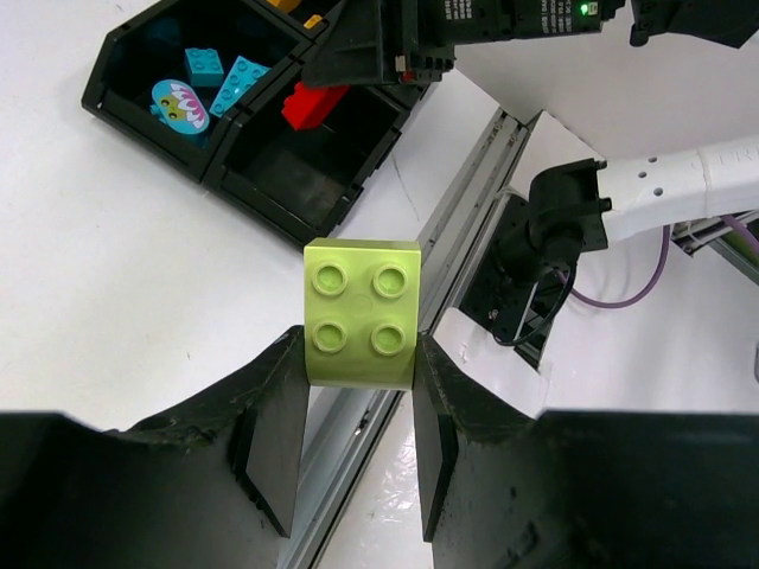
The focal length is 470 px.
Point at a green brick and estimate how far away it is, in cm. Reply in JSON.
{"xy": [362, 283], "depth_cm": 12.7}
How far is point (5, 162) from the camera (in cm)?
38.1
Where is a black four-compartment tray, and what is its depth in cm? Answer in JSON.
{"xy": [297, 178], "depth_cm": 48.8}
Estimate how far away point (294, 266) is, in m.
0.450
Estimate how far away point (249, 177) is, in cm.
46.4
